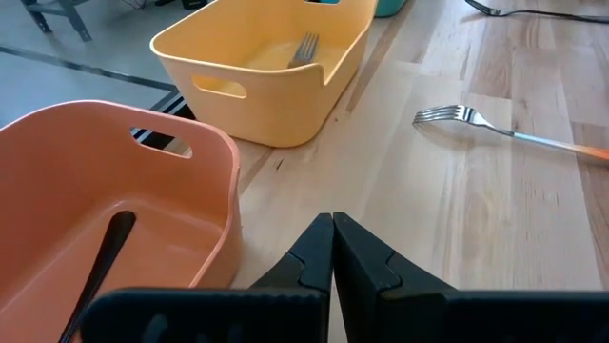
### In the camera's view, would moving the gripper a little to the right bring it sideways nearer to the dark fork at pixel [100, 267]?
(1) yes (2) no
(2)

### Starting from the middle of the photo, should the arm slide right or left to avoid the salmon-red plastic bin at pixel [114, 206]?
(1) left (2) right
(2)

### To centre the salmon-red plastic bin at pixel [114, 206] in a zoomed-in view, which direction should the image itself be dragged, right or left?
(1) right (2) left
(1)

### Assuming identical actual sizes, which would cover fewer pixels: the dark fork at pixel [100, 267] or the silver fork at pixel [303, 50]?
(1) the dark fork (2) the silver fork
(2)

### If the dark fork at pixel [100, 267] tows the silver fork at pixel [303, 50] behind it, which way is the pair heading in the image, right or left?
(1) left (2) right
(1)

